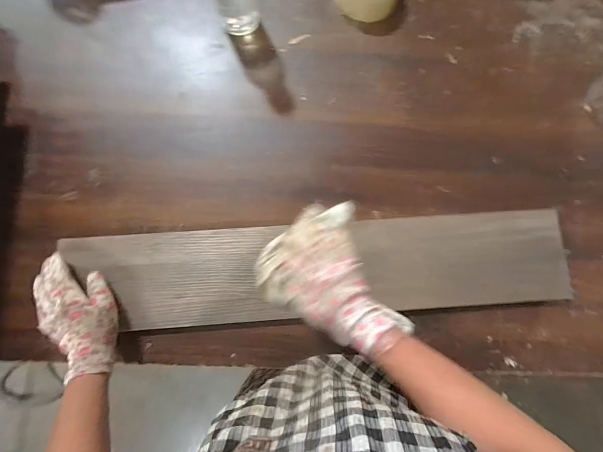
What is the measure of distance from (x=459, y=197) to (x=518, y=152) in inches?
4.91

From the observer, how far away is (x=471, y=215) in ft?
1.582

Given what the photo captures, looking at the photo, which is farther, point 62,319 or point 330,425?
point 62,319

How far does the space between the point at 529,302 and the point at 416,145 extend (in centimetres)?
29.7

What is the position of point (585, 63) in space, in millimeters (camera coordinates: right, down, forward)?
(477, -272, 507)

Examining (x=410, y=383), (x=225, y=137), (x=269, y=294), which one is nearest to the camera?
(x=410, y=383)

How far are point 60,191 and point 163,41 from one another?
0.945 ft

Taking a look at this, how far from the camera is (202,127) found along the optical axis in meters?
0.479

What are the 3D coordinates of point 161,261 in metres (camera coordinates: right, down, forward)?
(-0.202, 0.051, 0.437)

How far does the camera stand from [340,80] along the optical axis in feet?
1.659

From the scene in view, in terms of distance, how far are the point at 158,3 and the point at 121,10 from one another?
0.062 meters

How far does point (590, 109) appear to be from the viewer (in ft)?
1.630

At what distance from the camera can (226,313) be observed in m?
0.444

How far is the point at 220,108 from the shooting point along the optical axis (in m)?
0.486

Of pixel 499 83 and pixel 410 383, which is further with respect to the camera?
pixel 499 83

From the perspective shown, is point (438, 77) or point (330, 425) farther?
point (438, 77)

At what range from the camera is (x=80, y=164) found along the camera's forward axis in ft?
1.551

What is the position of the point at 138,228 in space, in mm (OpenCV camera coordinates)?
(-251, 4, 467)

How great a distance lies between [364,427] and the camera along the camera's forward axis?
0.232 meters

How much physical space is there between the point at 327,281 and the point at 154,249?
0.826 ft

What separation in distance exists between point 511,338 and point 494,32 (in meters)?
0.507

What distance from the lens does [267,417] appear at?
0.291 meters

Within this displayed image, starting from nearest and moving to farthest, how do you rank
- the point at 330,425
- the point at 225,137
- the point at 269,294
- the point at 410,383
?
the point at 330,425
the point at 410,383
the point at 269,294
the point at 225,137
